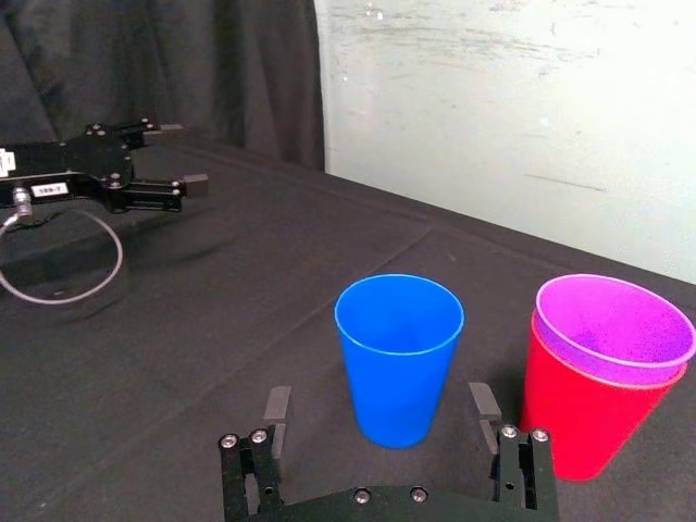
Operator: I need the length of the blue cup located at (399, 321). (Unit: centimetres)
Robot: about 9.2 centimetres
Operator: Could a parallel gripper set to 3 centimetres close around the blue cup located at (399, 321)? Write 1 for yes and 0 for no.
Robot: 0
Operator: The blue cup located at (399, 321) to the purple cup located at (612, 328), how far? (Unit: centimetres)
Robot: about 11.2 centimetres
Operator: For this image, determine the depth of the purple cup located at (612, 328). (Unit: centimetres)
Robot: about 22.1 centimetres
